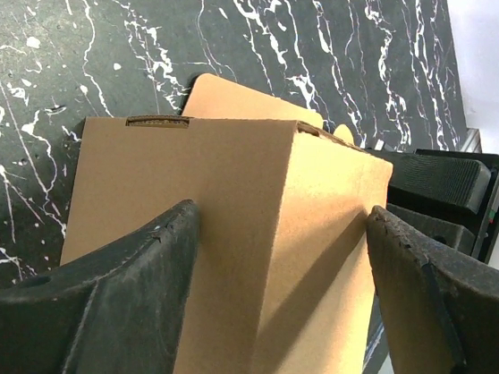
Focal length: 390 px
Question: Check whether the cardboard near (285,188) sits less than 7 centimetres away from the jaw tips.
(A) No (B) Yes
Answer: (B) Yes

